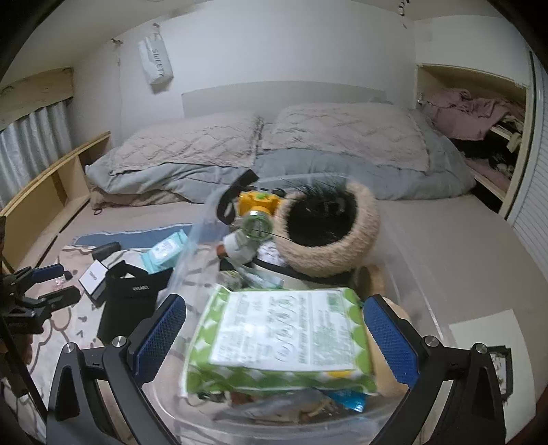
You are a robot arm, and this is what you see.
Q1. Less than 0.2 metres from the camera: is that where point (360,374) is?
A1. Yes.

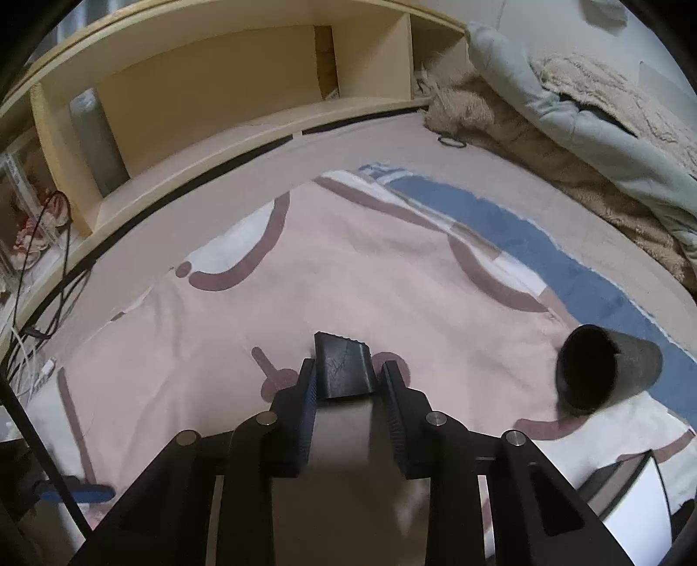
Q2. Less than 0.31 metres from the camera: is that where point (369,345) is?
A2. Yes.

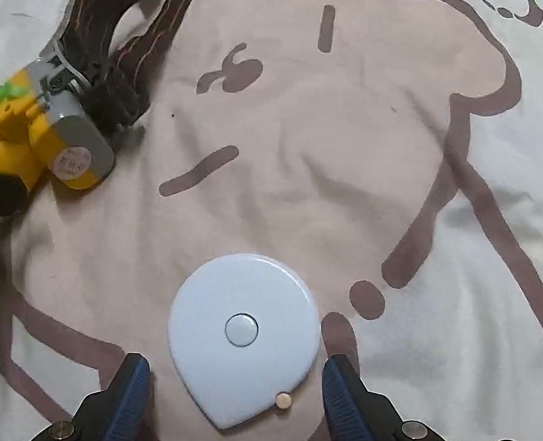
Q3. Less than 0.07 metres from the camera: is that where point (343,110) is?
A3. No.

